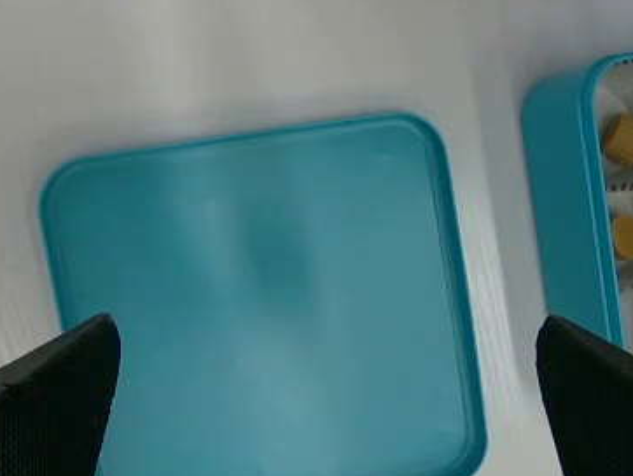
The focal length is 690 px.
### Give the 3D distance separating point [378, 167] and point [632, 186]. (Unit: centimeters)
Roughly 12.8 cm in a straight line.

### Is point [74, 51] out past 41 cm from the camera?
no

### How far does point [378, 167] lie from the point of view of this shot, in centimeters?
Its depth is about 32.8 cm.

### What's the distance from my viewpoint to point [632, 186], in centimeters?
The camera is 33.5 cm from point [632, 186].

